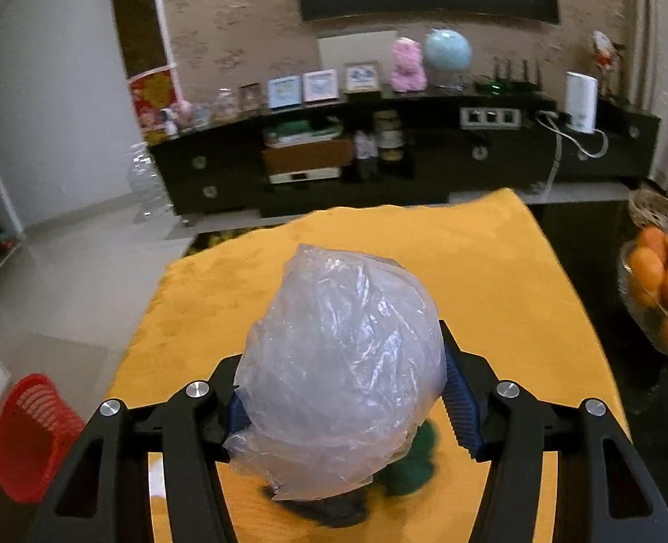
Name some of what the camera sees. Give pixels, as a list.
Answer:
- clear plastic bag (341, 371)

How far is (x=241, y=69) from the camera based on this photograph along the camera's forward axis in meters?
1.285

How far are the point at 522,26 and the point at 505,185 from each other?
87.9 cm

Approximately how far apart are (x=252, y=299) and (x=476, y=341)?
0.254m

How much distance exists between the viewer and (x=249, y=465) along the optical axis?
0.282 ft

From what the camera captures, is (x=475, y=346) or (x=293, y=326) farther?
(x=475, y=346)

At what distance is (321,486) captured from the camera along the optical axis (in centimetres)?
8.3

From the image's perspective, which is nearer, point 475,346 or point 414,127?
point 475,346

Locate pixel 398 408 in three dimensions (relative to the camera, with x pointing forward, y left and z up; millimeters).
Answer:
(77, -17, -37)

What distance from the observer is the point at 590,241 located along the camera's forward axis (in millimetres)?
340

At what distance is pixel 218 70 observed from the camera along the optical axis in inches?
50.66

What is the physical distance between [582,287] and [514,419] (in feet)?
1.103

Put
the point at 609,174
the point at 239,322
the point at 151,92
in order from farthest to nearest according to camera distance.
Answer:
the point at 151,92, the point at 609,174, the point at 239,322

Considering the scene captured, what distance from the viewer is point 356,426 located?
7.3 cm

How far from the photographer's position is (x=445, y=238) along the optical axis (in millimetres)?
402

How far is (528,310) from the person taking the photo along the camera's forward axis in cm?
28.1

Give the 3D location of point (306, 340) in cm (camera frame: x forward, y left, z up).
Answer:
(8.3, 0.7, -1.8)

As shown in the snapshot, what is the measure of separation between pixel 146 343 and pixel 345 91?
104.9 cm
